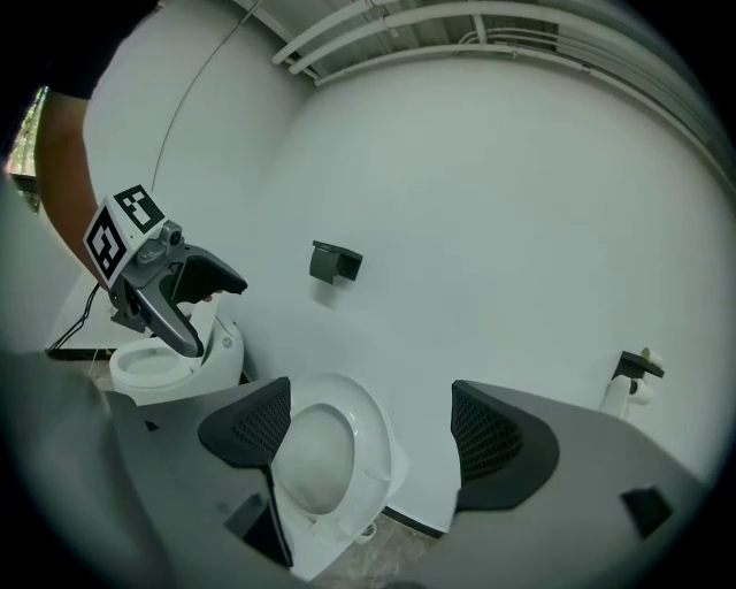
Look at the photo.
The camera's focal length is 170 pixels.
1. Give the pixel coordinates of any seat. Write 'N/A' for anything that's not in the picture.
328,454
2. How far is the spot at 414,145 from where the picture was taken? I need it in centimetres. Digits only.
54.9
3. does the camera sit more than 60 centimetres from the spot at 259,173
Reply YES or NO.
YES
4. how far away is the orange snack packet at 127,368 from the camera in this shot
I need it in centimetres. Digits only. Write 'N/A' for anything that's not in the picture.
N/A
